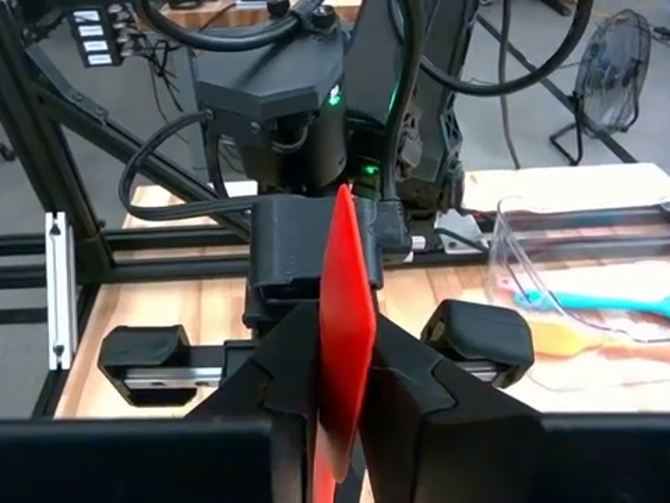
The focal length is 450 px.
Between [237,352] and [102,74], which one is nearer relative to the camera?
[237,352]

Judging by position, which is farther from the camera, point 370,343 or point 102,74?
point 102,74

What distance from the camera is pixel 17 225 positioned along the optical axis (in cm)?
181.3

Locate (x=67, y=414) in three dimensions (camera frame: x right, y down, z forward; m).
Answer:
(-0.239, 0.145, 0.386)

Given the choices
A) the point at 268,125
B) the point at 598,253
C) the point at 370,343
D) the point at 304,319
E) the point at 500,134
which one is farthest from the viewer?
the point at 500,134

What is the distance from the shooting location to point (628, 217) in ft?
1.911

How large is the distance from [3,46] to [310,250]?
0.319 m

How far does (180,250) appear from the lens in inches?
20.83

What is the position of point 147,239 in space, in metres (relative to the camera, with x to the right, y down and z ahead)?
(-0.224, -0.014, 0.526)

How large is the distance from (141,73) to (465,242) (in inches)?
104.28

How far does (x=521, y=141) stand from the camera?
228.9 cm

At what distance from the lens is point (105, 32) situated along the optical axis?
1302mm

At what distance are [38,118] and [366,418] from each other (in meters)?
0.400

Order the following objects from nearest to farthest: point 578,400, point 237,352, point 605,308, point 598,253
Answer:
1. point 237,352
2. point 578,400
3. point 605,308
4. point 598,253

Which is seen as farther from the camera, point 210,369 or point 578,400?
point 578,400

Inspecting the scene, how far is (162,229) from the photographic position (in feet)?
1.760

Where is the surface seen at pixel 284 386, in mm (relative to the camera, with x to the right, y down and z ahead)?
(-8, 20, 66)

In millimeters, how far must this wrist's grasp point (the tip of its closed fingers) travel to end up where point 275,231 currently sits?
80

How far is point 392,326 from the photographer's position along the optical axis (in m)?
0.092

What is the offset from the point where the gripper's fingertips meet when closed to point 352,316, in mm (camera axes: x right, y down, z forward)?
(1, -8, -36)

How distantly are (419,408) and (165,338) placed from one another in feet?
0.457

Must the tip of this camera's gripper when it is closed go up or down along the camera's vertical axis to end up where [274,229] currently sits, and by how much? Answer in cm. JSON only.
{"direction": "up", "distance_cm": 2.7}

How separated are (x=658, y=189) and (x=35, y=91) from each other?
2.403ft

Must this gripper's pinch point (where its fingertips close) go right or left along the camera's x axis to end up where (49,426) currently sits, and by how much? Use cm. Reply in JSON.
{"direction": "left", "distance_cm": 2.3}

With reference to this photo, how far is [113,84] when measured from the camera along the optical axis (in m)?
2.487

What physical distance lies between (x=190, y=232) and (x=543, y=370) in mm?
404

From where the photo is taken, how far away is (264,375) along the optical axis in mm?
69
